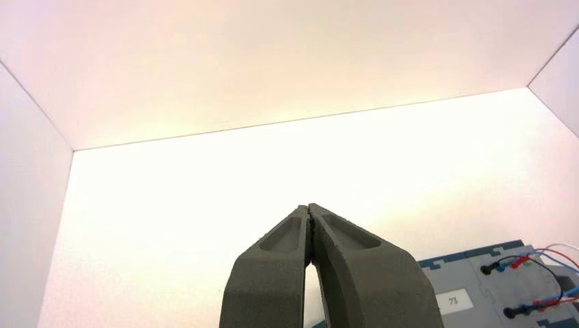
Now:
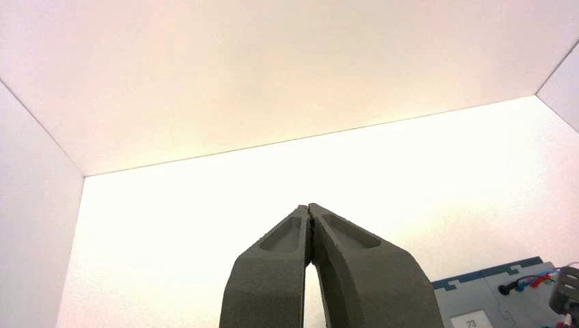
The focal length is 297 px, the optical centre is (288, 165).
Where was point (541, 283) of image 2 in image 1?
[521, 264]
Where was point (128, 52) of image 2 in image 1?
[122, 22]
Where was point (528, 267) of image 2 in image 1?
[509, 249]
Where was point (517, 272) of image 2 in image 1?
[499, 253]
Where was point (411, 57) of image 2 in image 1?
[407, 42]
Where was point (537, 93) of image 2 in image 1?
[528, 86]
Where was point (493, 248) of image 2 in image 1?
[478, 232]
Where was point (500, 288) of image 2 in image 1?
[482, 268]
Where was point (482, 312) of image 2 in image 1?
[464, 290]
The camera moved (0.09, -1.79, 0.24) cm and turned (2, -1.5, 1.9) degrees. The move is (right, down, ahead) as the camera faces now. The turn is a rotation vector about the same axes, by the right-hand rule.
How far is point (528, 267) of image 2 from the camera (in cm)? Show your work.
In image 1: (509, 249)
Lens distortion: small
Without the rotation = (509, 249) rotated by (-2, 1.5, -1.9) degrees = (527, 254)
Parallax in y = 254 - 267 = -13 px
Pixels from centre = 254 - 165 = 89 px
Depth = (focal length × move down - pixels from centre × move ahead) / parallax = (297 × (-1.79) - 89 × 0.24) / (-13) = (-531.63 - 21.36) / (-13) = -552.99 / (-13) = 42.5 cm
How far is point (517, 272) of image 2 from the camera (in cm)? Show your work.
In image 1: (499, 253)
Lens distortion: small
Without the rotation = (499, 253) rotated by (-2, 1.5, -1.9) degrees = (516, 259)
Parallax in y = 259 - 272 = -13 px
Pixels from centre = 259 - 165 = 94 px
Depth = (focal length × move down - pixels from centre × move ahead) / parallax = (297 × (-1.79) - 94 × 0.24) / (-13) = (-531.63 - 22.56) / (-13) = -554.19 / (-13) = 42.6 cm
